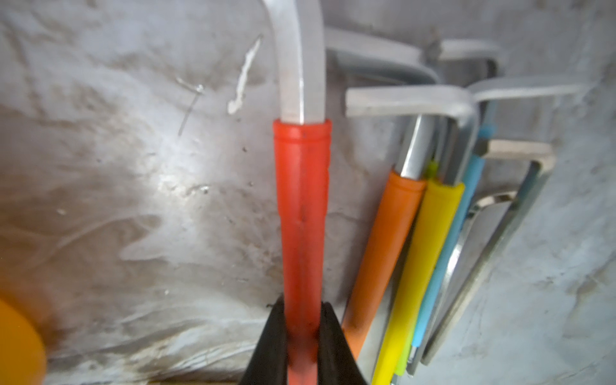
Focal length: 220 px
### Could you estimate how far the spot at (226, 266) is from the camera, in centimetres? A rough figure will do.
Approx. 8 centimetres.

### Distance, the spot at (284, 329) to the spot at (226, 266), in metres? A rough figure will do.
Approx. 0.03 metres.

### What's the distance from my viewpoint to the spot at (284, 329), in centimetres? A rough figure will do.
Approx. 8 centimetres.

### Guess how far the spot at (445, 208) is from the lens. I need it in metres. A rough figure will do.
Approx. 0.07 metres.

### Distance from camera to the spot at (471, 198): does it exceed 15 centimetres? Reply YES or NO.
NO.

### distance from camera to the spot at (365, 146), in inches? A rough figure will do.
Approx. 3 inches.

